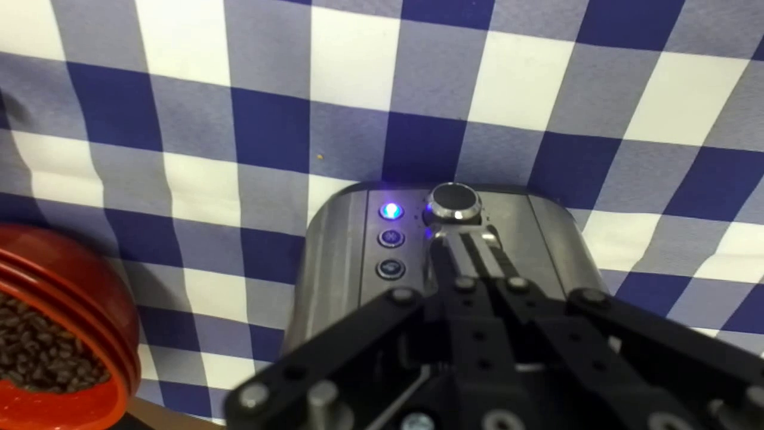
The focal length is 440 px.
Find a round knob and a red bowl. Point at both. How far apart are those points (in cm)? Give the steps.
Round knob: pixel (455, 205), depth ≈ 19.0 cm
Red bowl: pixel (57, 275), depth ≈ 22.5 cm
Difference in the image plane ≈ 20.2 cm
Depth difference = 22.5 - 19.0 = 3.5 cm
Straight-line distance = sqrt(difference in the image plane^2 + depth difference^2) = sqrt(20.2^2 + 3.5^2) = 20.5 cm
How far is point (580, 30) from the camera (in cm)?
19.5
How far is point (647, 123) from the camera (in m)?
0.217
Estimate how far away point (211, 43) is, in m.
0.208
